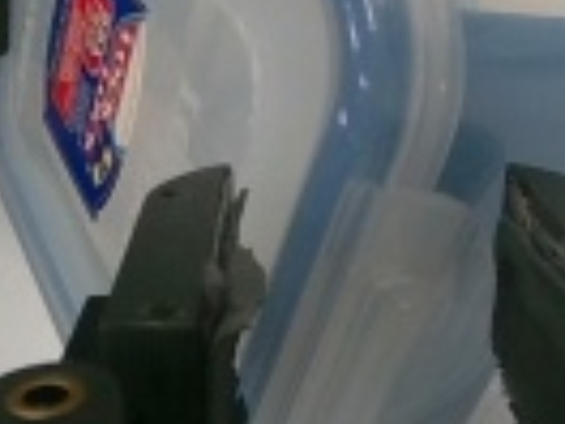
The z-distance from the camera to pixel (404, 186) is 9.5 cm.
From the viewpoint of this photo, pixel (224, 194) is 9.7 cm away.
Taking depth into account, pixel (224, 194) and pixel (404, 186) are 1.9 cm apart.
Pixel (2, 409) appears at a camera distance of 6.7 cm.
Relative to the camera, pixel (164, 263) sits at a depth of 8.2 cm.
